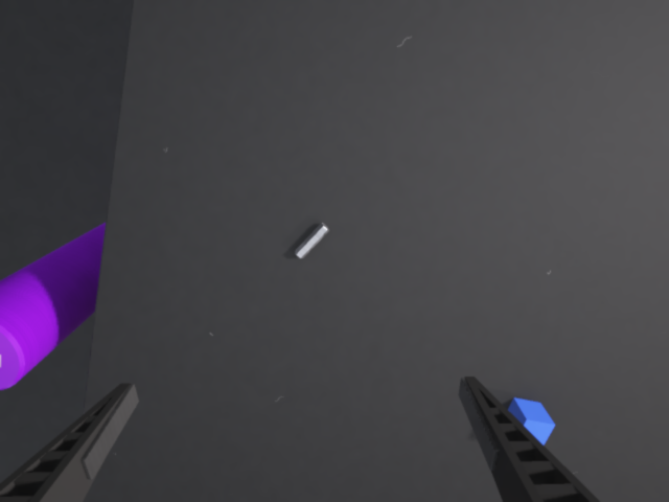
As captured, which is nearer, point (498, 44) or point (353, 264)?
point (498, 44)

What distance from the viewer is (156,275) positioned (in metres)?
0.358

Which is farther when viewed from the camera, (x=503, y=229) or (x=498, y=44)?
(x=503, y=229)

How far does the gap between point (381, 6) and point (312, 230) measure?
176 mm

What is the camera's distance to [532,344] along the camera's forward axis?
1.266 ft

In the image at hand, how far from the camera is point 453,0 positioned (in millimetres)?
279

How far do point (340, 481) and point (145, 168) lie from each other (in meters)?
0.393

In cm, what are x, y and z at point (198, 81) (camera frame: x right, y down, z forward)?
(-10.3, -12.9, 29.9)

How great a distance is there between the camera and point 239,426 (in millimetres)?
424

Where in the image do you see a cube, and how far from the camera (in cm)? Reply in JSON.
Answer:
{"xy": [532, 417], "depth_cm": 38.7}

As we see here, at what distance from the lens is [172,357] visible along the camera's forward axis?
1.283 ft

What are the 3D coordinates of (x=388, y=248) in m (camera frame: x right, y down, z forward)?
(0.048, -0.002, 0.349)

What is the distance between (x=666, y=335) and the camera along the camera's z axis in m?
0.382

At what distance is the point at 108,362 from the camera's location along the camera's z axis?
393 mm

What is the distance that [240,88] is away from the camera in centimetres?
30.1

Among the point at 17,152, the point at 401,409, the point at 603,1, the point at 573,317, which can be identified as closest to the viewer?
the point at 603,1

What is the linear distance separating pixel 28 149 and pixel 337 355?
1112mm

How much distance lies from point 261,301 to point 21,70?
105.7cm
